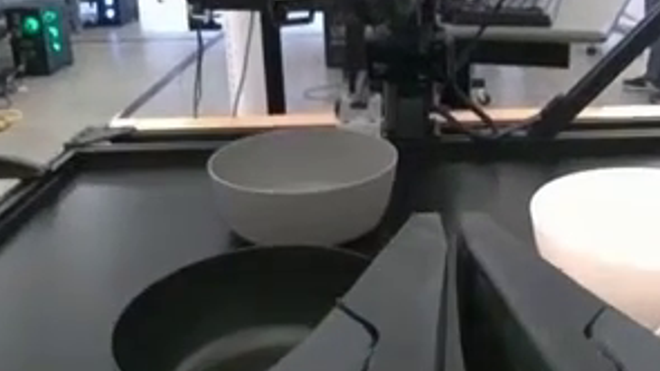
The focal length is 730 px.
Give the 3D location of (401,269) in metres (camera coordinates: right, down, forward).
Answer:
(0.009, 0.010, 0.085)

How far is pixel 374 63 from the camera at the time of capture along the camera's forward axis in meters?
0.772

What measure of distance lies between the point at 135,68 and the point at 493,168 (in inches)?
186.95

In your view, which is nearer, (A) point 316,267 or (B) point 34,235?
(A) point 316,267

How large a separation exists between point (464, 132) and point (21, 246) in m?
0.447

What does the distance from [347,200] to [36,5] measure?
16.631 ft

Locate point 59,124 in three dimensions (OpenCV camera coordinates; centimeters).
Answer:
(-147.3, -34.6, 407.1)

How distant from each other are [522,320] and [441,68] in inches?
28.21

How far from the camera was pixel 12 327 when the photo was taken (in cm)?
51.6

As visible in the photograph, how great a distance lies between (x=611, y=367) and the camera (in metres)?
0.062

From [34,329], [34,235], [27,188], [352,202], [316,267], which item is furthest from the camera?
[27,188]

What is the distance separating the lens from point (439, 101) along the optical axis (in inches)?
33.41

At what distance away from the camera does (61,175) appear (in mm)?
767

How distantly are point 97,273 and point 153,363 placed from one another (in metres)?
0.176

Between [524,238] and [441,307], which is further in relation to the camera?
[524,238]

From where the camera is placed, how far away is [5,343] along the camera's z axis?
499 mm

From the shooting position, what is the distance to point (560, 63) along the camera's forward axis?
109.8 centimetres

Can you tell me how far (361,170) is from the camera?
0.677 m

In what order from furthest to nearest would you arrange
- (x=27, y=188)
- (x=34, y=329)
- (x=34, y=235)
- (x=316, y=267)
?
1. (x=27, y=188)
2. (x=34, y=235)
3. (x=34, y=329)
4. (x=316, y=267)

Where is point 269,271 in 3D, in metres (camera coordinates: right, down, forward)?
(-0.037, 0.054, 0.472)

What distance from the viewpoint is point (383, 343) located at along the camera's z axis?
0.223 ft

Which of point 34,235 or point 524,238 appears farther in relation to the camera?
point 34,235

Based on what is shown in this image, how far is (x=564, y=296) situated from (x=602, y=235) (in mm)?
475
